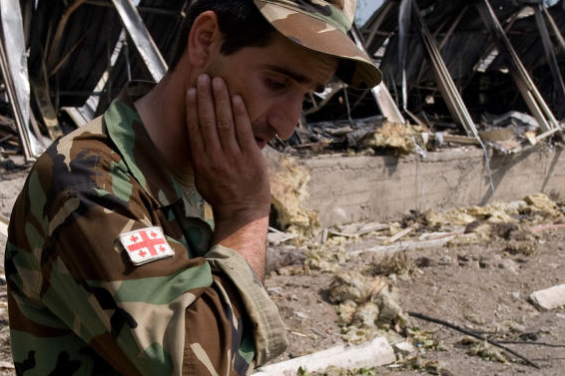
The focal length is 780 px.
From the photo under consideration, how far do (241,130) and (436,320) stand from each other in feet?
19.2

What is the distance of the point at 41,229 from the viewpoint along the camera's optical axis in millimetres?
1111

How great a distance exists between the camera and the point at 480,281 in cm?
792

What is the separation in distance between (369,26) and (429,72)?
1692 millimetres

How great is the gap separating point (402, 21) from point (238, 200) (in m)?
12.8

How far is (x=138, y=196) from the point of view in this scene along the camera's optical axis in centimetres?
117

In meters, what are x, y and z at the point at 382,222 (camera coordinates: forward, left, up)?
(10.86, -1.31, -0.48)

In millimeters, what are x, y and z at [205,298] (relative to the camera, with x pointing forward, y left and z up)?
(1086, 109, -156)

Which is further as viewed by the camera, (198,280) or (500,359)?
(500,359)

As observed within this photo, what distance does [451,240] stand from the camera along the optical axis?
956 centimetres

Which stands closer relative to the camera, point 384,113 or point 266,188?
point 266,188

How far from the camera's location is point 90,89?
11573 mm

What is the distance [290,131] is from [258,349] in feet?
1.29

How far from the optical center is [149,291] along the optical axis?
1.03 metres

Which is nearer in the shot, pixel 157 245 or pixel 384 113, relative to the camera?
pixel 157 245

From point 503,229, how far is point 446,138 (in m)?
2.72

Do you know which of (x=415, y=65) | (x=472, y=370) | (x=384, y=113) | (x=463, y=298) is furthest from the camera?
(x=415, y=65)

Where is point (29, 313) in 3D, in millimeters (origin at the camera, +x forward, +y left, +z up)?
(1207, 409, -204)

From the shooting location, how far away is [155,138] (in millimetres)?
1344

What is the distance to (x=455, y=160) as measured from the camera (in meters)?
12.1

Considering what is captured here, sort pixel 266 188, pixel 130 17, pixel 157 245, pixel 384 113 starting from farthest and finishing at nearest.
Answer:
1. pixel 384 113
2. pixel 130 17
3. pixel 266 188
4. pixel 157 245

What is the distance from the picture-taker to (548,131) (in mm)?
14170

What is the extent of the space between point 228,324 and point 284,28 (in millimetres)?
477
